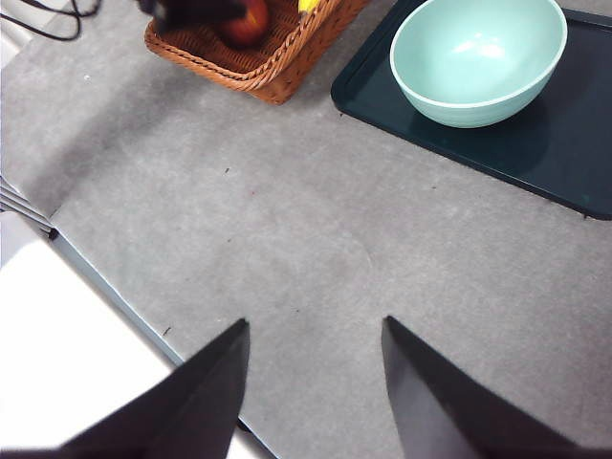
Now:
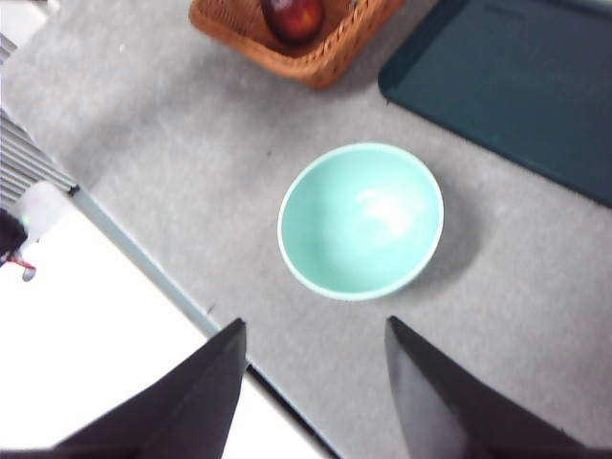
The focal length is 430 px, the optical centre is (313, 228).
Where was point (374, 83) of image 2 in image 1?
[328, 96]
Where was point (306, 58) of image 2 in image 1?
[254, 72]
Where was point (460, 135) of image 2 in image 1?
[411, 140]
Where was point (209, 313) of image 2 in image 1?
[165, 335]
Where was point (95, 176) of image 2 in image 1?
[56, 203]
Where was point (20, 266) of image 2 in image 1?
out of view
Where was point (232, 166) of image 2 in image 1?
[191, 185]
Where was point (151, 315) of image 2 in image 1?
[107, 340]
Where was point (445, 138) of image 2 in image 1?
[397, 144]
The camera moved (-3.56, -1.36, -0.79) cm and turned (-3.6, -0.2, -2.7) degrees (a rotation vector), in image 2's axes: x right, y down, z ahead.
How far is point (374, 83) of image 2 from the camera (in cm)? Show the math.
Match in image 1: (328, 96)
Lens distortion: small
Without the rotation = (328, 96) rotated by (3.6, 0.2, 2.7) degrees = (337, 67)
Disparity in x = 337 − 374 = -37 px
Pixels from centre = 337 − 313 = 24 px
Depth = (focal length × move right − pixels from centre × move ahead) / disparity = (430 × (-3.56) − 24 × (-0.79)) / (-37) = (-1530.8 − (-18.96)) / (-37) = -1511.84 / (-37) = 40.9 cm
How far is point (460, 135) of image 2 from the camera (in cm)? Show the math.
Match in image 1: (411, 140)
Lens distortion: small
Without the rotation = (411, 140) rotated by (3.6, 0.2, 2.7) degrees = (419, 116)
Disparity in x = 419 − 460 = -41 px
Pixels from centre = 419 − 313 = 106 px
Depth = (focal length × move right − pixels from centre × move ahead) / disparity = (430 × (-3.56) − 106 × (-0.79)) / (-41) = (-1530.8 − (-83.74)) / (-41) = -1447.06 / (-41) = 35.3 cm
